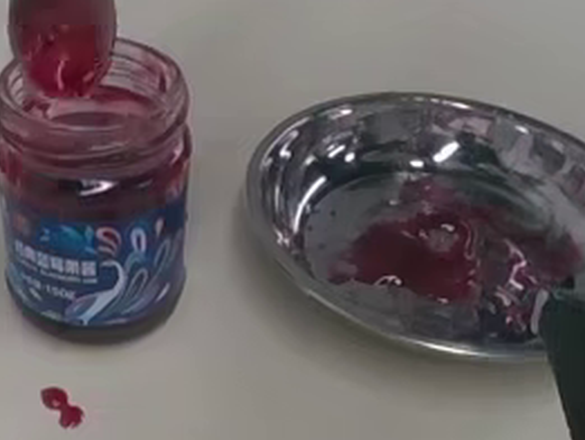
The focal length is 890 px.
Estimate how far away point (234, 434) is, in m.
0.252
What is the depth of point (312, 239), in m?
0.312
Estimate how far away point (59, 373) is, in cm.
26.7
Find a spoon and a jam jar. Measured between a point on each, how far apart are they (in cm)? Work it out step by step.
Spoon: pixel (63, 5), depth ≈ 22.9 cm
Jam jar: pixel (93, 167), depth ≈ 23.0 cm
Gap in the image plane ≈ 4.2 cm
Depth gap = 23.0 − 22.9 = 0.1 cm
Straight-line distance = √(gap in the image plane² + depth gap²) = √(4.2² + 0.1²) = 4.2 cm
